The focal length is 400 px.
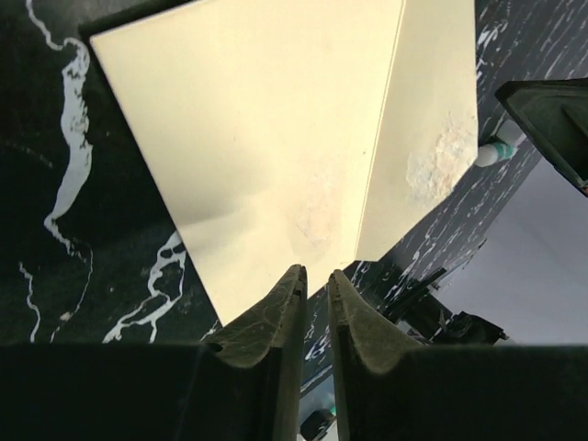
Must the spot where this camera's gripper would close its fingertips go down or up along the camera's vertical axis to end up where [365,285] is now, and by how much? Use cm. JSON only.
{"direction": "down", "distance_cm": 4.5}

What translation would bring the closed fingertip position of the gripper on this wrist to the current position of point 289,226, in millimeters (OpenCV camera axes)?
(-10, -16, 51)

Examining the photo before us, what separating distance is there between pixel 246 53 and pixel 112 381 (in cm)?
10.5

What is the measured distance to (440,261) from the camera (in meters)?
0.61

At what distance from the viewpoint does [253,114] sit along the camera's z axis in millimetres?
135

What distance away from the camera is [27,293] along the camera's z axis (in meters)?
0.12

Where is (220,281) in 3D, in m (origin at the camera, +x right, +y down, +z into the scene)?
(-0.034, 0.029, 0.189)

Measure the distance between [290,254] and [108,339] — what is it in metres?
0.10

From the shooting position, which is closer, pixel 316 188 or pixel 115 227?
pixel 115 227

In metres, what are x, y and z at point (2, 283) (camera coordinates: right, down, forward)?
(-0.080, 0.017, 0.114)

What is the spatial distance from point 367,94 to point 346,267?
168 millimetres

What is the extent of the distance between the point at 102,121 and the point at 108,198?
0.03 m

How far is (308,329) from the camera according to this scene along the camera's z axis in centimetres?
34.7

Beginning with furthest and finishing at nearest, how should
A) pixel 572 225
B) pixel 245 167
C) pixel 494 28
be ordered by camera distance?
pixel 572 225, pixel 494 28, pixel 245 167

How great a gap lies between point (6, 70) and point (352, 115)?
126 millimetres

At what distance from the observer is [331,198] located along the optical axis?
0.697 ft

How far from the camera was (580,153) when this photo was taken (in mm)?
252

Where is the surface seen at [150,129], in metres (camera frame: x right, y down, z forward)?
(-0.039, -0.025, 0.112)

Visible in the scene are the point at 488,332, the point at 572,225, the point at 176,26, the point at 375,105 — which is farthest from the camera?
the point at 572,225

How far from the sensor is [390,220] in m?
0.26

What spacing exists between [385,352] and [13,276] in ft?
0.34

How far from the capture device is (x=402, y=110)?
0.637 feet

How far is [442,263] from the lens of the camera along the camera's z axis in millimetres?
648

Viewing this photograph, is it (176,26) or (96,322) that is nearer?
(176,26)

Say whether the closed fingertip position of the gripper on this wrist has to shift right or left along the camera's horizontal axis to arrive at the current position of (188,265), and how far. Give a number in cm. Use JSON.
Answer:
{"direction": "left", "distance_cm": 5.2}

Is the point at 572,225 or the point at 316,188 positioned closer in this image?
the point at 316,188

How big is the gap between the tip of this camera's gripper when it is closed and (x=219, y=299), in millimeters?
71
